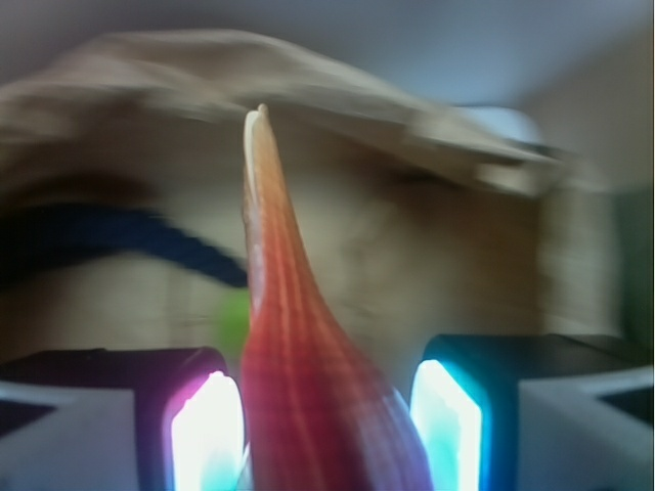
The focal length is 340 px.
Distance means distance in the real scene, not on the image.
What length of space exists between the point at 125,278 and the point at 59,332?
4.4cm

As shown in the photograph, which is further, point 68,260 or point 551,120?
point 551,120

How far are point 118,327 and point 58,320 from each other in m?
0.032

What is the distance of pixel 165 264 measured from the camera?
184mm

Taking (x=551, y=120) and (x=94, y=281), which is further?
(x=551, y=120)

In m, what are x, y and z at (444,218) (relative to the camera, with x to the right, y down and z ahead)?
(0.083, -0.019, 0.208)

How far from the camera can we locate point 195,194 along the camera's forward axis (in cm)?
18.5

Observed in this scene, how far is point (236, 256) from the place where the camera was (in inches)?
7.32

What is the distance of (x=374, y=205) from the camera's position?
20.3 cm

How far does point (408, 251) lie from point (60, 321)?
0.197 metres

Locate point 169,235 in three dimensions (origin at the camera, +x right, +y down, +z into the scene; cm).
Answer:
(-6.6, -0.6, 15.5)

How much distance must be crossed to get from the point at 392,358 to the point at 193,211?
0.465 feet

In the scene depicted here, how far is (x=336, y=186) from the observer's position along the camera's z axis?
0.655 feet

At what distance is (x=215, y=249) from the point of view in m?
0.173

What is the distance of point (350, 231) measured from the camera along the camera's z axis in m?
0.203

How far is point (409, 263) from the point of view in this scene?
0.203 meters

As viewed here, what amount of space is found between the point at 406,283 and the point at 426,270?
15 millimetres

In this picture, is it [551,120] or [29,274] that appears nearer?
[29,274]

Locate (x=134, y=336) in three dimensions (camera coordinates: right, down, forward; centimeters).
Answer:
(-9.4, 4.6, 17.6)

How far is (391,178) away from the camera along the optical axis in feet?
0.670
